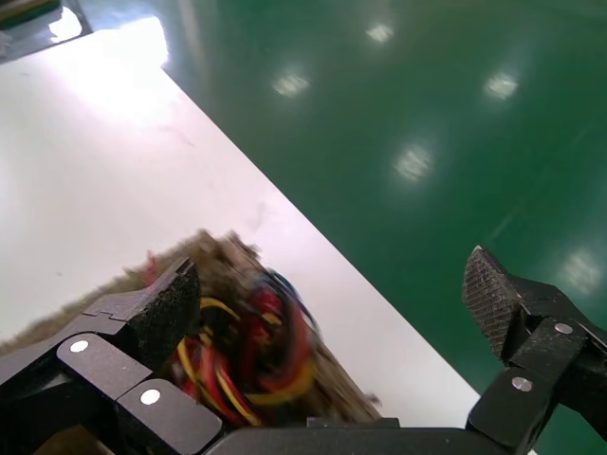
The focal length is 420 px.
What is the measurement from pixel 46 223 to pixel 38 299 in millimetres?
131

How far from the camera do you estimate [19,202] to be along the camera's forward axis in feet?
2.09

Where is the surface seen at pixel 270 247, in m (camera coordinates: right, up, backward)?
(-0.044, -0.028, -0.555)

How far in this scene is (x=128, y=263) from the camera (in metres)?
0.56

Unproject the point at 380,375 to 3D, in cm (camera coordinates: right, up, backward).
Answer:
(8.3, -16.0, -44.3)

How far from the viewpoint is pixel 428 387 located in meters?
0.43

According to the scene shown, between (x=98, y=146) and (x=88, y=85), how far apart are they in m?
0.19

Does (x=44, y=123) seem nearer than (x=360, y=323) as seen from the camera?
No

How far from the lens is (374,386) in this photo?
437 millimetres

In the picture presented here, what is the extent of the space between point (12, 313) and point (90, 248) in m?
0.12

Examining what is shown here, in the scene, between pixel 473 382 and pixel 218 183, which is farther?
pixel 218 183

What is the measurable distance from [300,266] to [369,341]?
0.13m

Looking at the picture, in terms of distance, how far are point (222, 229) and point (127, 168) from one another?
21.4 cm

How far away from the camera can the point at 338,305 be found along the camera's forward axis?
500 mm

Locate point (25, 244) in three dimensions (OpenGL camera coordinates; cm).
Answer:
(-39.9, -2.4, -58.7)

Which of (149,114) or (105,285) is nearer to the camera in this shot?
(105,285)

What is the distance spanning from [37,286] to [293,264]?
34.2cm

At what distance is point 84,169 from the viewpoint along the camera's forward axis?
672 mm

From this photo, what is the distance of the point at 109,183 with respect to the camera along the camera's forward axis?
0.65 meters

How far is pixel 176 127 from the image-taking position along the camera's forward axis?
72.0 centimetres

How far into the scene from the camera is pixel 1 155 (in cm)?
70.1
